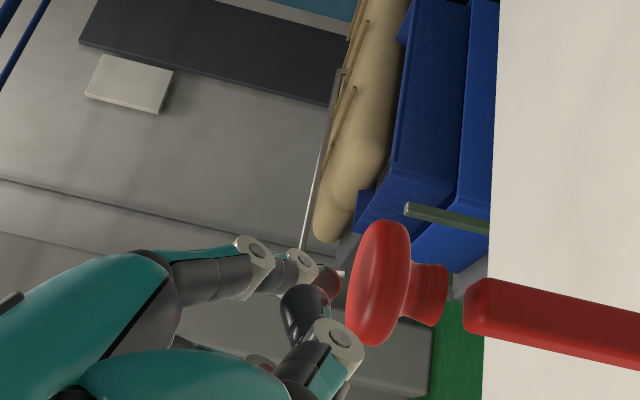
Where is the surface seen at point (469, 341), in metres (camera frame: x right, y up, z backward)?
(0.699, -0.662, -2.452)

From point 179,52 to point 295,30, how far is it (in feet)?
2.944

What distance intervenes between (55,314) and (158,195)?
136.43 inches

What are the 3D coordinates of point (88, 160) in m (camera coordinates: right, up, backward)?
(-1.498, 0.256, -3.392)

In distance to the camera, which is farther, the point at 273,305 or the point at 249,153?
the point at 249,153

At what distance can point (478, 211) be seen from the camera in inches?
53.80

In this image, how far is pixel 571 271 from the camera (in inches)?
18.03

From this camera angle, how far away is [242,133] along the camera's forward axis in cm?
366.5

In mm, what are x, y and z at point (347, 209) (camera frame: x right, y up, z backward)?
(104, -36, -1984)

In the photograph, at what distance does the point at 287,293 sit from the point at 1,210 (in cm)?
361.3

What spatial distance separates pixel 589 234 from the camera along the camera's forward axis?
445 millimetres

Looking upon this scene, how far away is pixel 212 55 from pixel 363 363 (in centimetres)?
240.2

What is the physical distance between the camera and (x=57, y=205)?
3.239m

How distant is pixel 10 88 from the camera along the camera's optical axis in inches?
137.90

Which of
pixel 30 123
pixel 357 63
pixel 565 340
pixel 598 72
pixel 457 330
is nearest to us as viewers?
pixel 565 340

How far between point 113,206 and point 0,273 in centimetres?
79.0

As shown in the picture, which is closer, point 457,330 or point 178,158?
point 457,330

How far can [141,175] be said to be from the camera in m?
3.412

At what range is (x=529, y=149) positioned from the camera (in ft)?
1.953

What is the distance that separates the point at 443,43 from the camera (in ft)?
5.116

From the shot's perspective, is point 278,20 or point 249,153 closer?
point 249,153

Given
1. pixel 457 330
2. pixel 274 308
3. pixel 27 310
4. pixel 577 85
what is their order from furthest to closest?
pixel 274 308, pixel 457 330, pixel 577 85, pixel 27 310

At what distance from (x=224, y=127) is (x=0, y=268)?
5.334 feet
